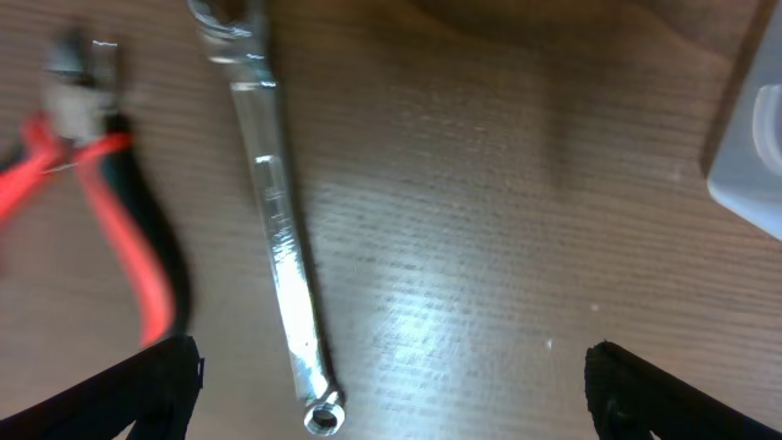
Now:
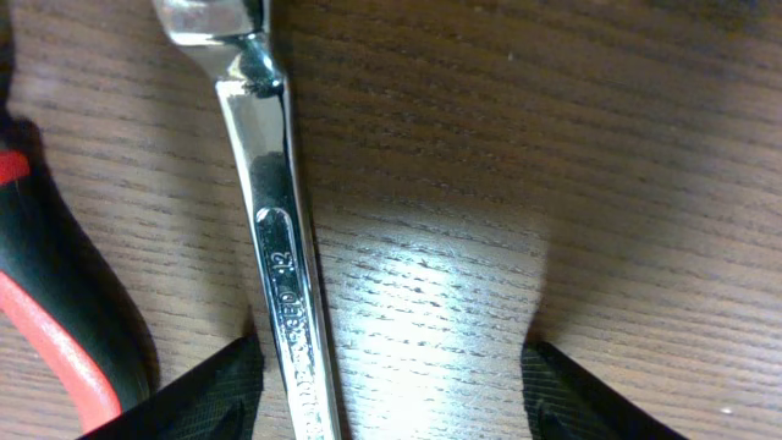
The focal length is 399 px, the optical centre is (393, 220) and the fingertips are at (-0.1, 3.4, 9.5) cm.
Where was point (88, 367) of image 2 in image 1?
[152, 278]
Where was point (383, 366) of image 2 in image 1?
[344, 278]
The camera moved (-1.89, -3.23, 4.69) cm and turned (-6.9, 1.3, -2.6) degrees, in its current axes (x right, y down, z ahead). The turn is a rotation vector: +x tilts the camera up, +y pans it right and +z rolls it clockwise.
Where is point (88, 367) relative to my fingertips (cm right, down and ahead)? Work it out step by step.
Match in image 1: (152, 278)
Lens distortion: small
Corrected for the turn = (152, 278) rotated by (6.9, -1.3, 2.6) degrees = (140, 219)
Parallax in y = 219 − 367 = -148 px
Pixels from centre = 219 − 220 = -1 px
Depth = (focal length × move down − pixels from centre × move ahead) / parallax = (399 × (-3.23) − (-1) × 4.69) / (-148) = (-1288.77 − (-4.69)) / (-148) = -1284.08 / (-148) = 8.7 cm
Right of the camera ≈ -6.8 cm
Down from the camera ≈ 3.3 cm
Offset = (right, down, depth) − fingertips = (-6.8, 3.3, 8.7) − (-0.1, 3.4, 9.5) = (-6.7, -0.1, -0.8) cm
Is that point where the fingertips would close? no
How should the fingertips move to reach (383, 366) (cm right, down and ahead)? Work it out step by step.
Match in image 1: (344, 278)
Lens distortion: small
Corrected for the turn = (344, 278) rotated by (6.9, -1.3, 2.6) degrees = (334, 227)
Parallax in y = 227 − 366 = -139 px
Pixels from centre = 227 − 220 = 7 px
Depth = (focal length × move down − pixels from centre × move ahead) / parallax = (399 × (-3.23) − 7 × 4.69) / (-139) = (-1288.77 − 32.83) / (-139) = -1321.6 / (-139) = 9.5 cm
Right of the camera = (x − centre x) × depth / focal length = (383 − 393) × 9.5 / 399 = -0.2 cm
Down from the camera = (y − centre y) × depth / focal length = (366 − 220) × 9.5 / 399 = 3.5 cm
Offset = (right, down, depth) − fingertips = (-0.2, 3.5, 9.5) − (-0.1, 3.4, 9.5) = (-0.1, 0.1, 0.0) cm
Is that point where the fingertips would close? yes
